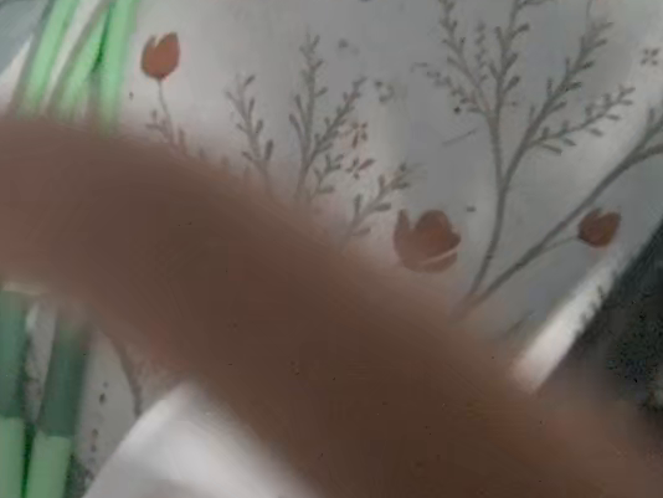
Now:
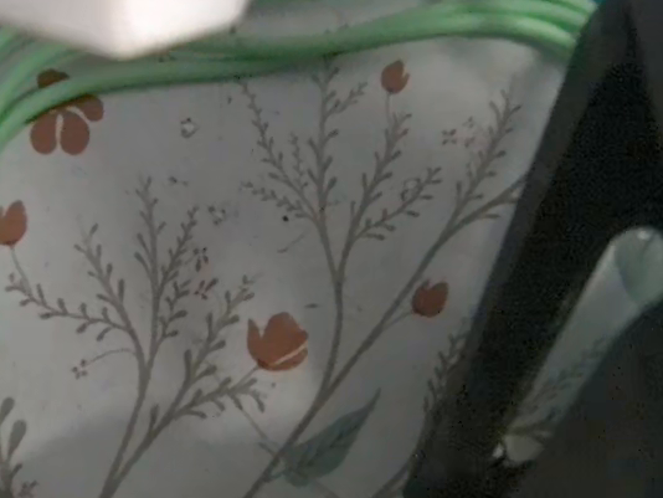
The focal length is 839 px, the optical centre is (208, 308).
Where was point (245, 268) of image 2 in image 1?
[404, 155]
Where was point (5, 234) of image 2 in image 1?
[154, 66]
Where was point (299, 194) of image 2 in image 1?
[476, 87]
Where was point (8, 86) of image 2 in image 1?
out of view
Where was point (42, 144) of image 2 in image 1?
out of view
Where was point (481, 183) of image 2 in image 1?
out of view
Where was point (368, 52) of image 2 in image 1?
out of view
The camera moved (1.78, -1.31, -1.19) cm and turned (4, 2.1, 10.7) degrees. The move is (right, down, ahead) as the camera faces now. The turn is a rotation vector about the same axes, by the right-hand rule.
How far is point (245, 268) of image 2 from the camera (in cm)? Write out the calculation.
Match in image 1: (404, 155)
Lens distortion: small, but non-square pixels can throw off triangulation
Depth ≈ 16.3 cm
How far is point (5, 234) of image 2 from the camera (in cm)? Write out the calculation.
Match in image 1: (154, 66)
Lens distortion: small, but non-square pixels can throw off triangulation
Depth ≈ 16.1 cm
